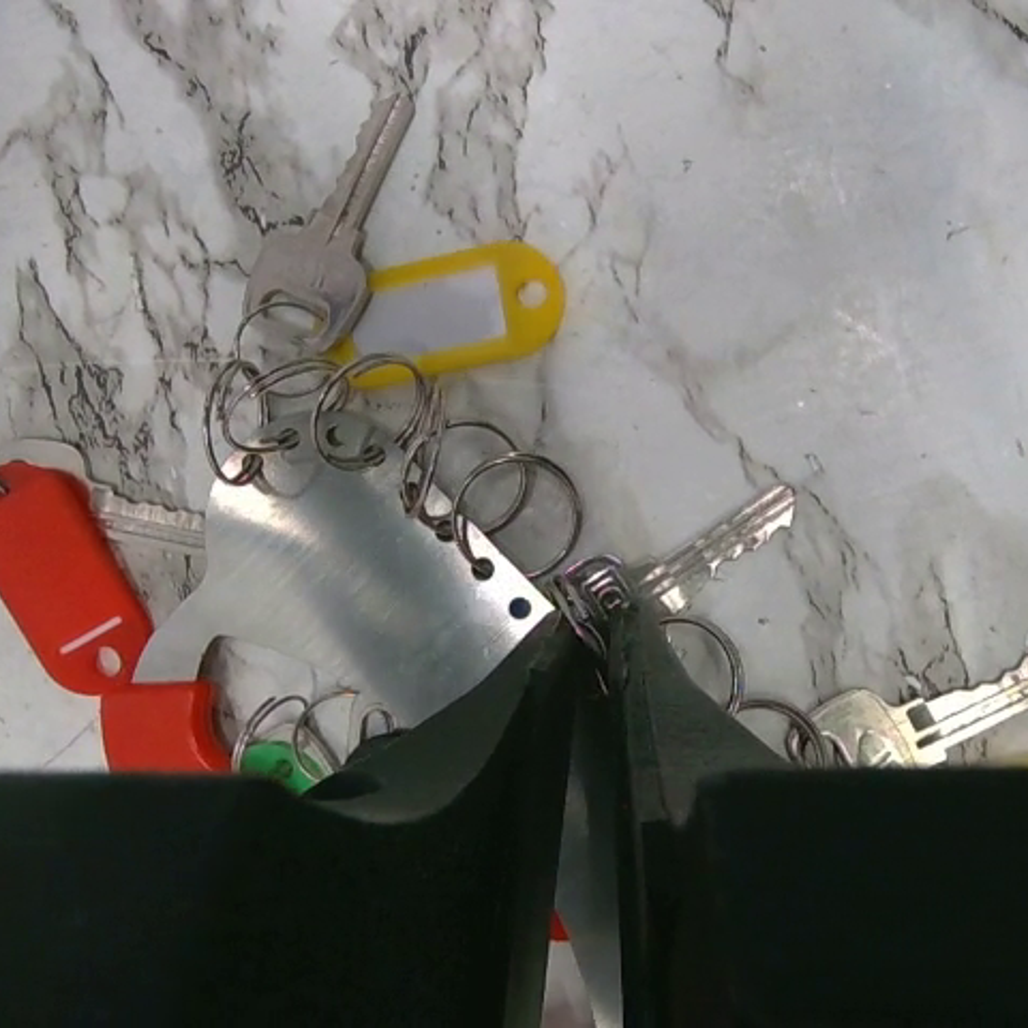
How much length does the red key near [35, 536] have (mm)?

49mm

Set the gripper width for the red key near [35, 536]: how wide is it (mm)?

23mm

